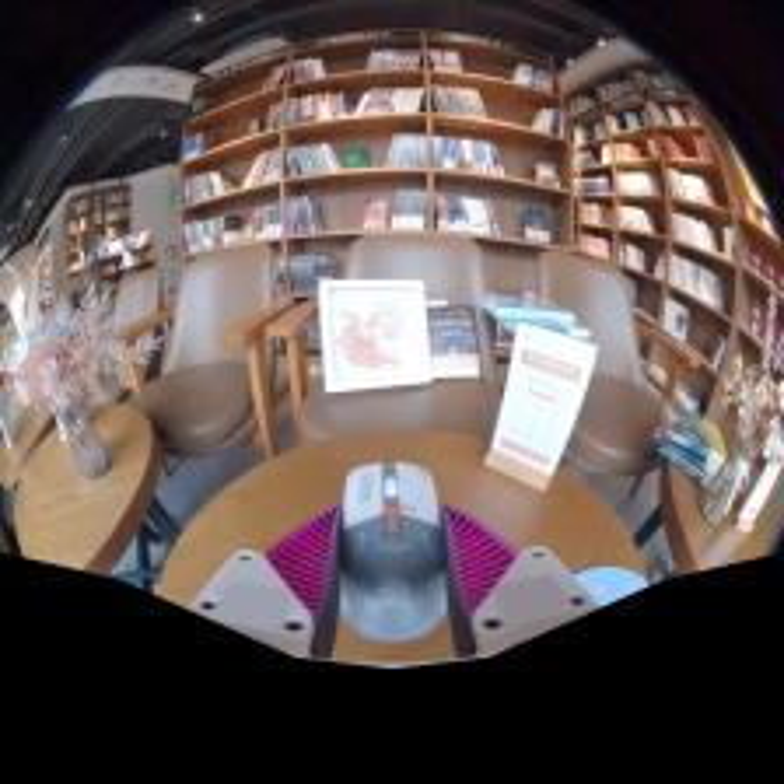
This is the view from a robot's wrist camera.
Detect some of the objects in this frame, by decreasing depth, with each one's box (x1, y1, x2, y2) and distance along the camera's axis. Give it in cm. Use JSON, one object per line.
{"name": "book", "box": [364, 200, 388, 228], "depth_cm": 170.8}
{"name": "book", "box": [525, 206, 553, 242], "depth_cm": 153.4}
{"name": "book", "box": [343, 147, 368, 168], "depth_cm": 148.7}
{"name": "brown leather chair", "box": [270, 234, 500, 444], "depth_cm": 89.3}
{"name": "book", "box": [427, 304, 480, 378], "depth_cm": 86.3}
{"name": "white framed picture", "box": [318, 280, 434, 392], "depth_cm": 80.0}
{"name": "brown leather chair", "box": [122, 245, 294, 458], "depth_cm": 79.2}
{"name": "brown leather chair", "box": [539, 252, 700, 494], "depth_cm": 64.4}
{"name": "round wooden side table", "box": [158, 430, 648, 662], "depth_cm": 34.8}
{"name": "white desk sign", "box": [486, 322, 598, 490], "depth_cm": 33.9}

